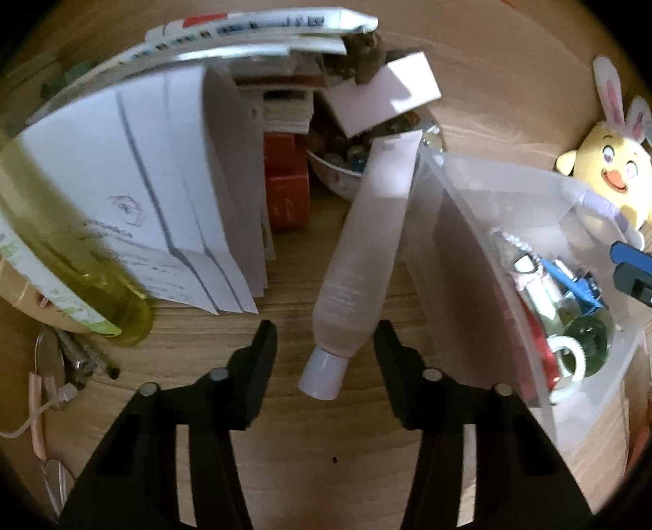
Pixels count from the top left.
Prompt: The pale pink tube: more than 8 cm from the lens or not? True or false?
Response: true

Prompt: is pixel 247,241 nearer to camera compared to pixel 414,265
True or false?
Response: true

Prompt: Can you measure pixel 127,363 to pixel 391,206? Round it.
Response: 19 cm

